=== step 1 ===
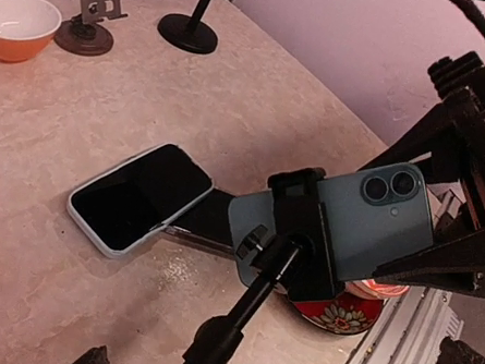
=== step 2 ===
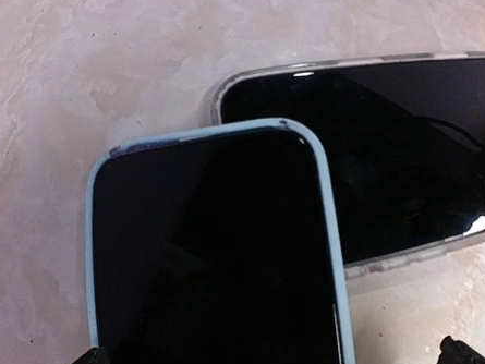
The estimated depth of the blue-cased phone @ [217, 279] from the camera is 11cm.
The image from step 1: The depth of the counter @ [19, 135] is 36cm.
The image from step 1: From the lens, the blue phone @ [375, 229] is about 19cm away.
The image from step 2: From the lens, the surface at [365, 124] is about 13cm away.
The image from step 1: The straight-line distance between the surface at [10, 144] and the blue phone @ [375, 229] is 35cm.
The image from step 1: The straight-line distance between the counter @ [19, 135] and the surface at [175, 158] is 17cm.
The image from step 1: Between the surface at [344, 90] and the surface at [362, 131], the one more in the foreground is the surface at [362, 131].
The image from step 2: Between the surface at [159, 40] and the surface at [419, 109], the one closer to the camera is the surface at [419, 109].
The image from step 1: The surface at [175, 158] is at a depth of 41cm.
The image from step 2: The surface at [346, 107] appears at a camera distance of 13cm.
